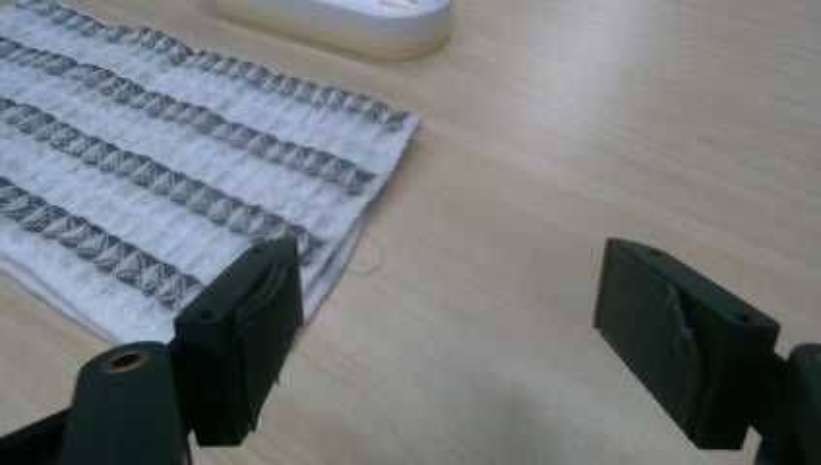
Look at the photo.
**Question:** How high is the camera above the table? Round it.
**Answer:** The camera is at 14 centimetres.

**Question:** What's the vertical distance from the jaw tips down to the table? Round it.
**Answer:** I'd estimate 4 centimetres.

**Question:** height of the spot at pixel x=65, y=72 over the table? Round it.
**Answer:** It's 0 centimetres up.

